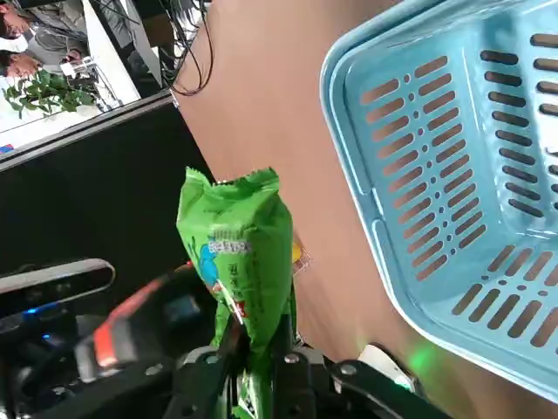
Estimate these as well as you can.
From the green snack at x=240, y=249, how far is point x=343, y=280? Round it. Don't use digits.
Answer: eighty centimetres
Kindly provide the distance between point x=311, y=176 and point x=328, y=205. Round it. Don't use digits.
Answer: seven centimetres
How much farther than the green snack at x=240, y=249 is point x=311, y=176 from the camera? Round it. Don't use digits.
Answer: sixty-four centimetres
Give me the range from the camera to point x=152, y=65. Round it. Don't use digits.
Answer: one hundred twelve centimetres
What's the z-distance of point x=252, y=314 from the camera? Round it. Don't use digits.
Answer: twelve centimetres
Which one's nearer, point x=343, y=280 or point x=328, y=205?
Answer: point x=328, y=205
